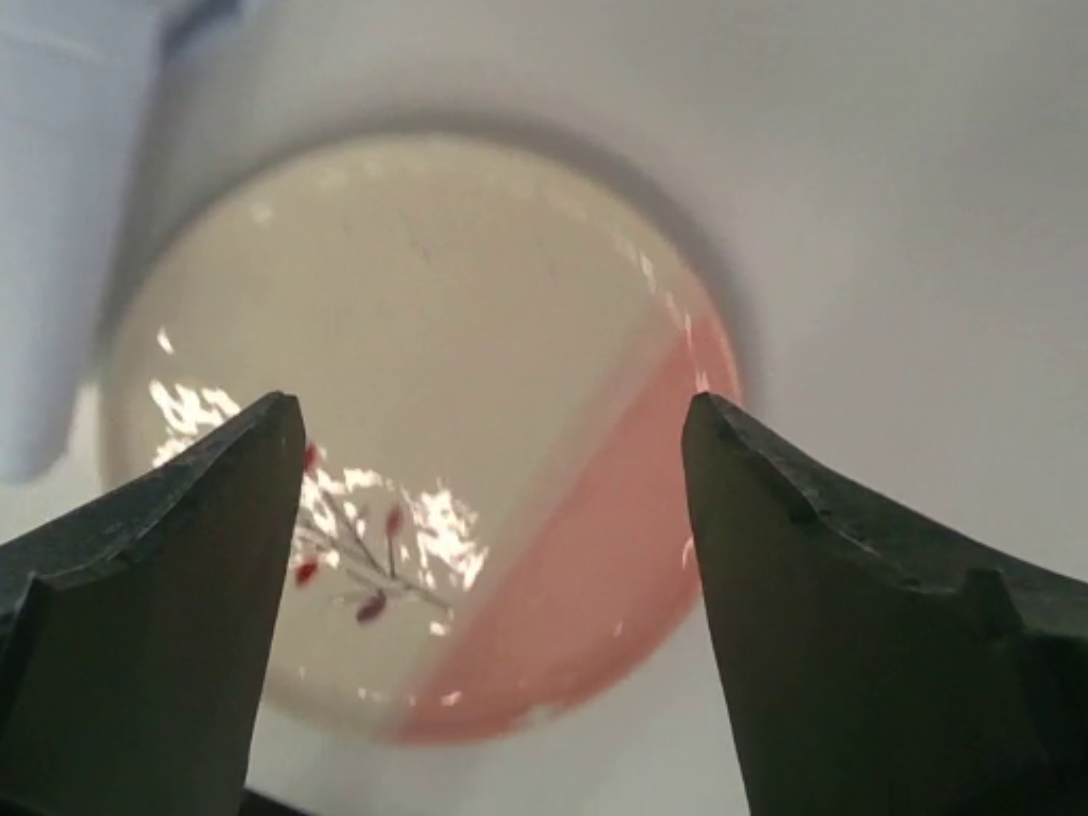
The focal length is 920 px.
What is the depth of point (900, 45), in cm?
29.1
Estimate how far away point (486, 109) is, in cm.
28.7
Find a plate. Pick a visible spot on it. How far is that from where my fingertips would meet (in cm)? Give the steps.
Where the fingertips would meet: pixel (494, 411), depth ~ 14.9 cm
Plate: pixel (418, 280), depth ~ 29.5 cm
Ahead = object depth - fingertip depth = 29.5 - 14.9 = 14.6 cm
Right of the fingertips ~ -2.6 cm
Down from the fingertips ~ -2.5 cm
Straight-line distance = sqrt(ahead**2 + right**2 + down**2) = sqrt(14.6**2 + (-2.6)**2 + (-2.5)**2) = 15.0 cm
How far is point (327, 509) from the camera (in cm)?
30.9
